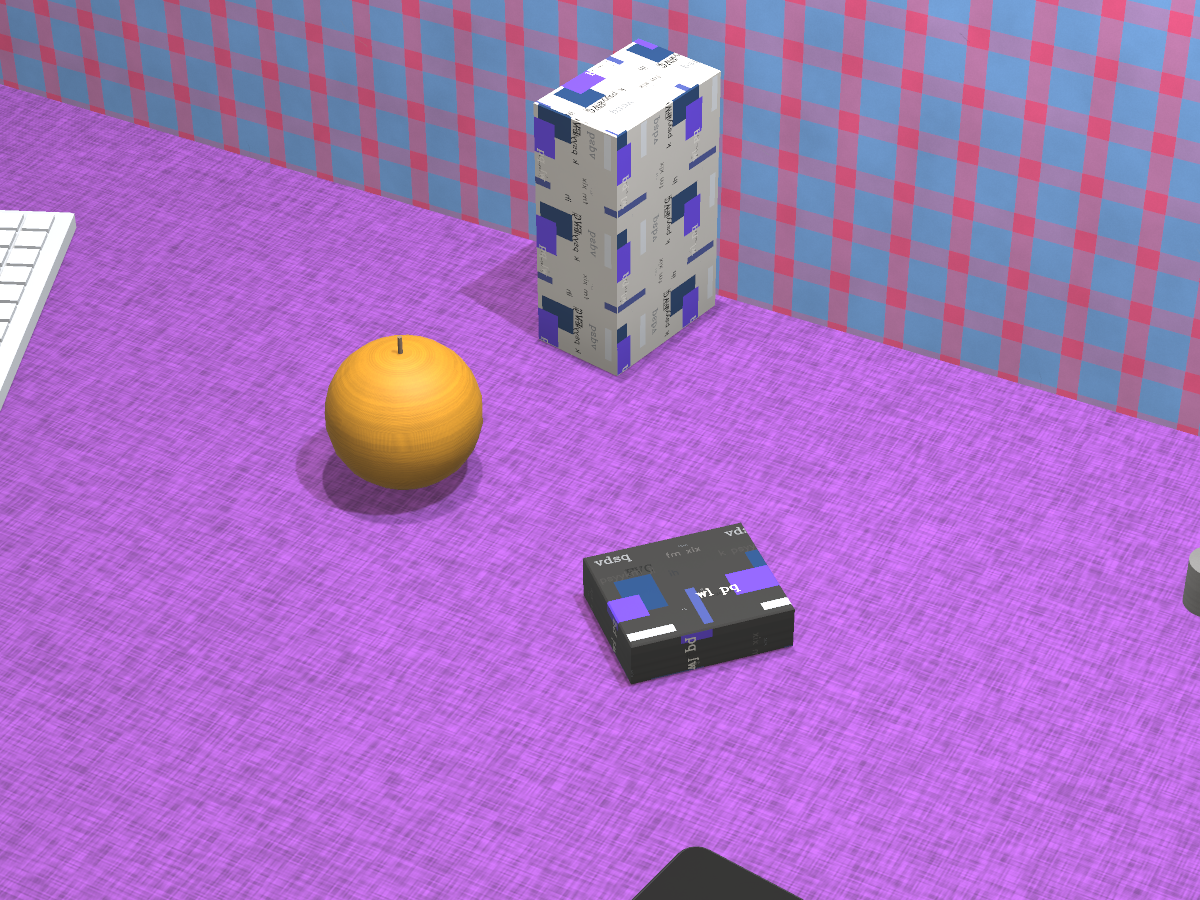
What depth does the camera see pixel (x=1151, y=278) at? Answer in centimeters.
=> Depth: 167 cm.
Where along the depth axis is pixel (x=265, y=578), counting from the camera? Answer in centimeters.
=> 142 cm or so.
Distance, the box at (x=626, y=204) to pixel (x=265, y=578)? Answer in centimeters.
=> roughly 28 cm
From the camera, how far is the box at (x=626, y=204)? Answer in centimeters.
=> 150 cm from the camera.
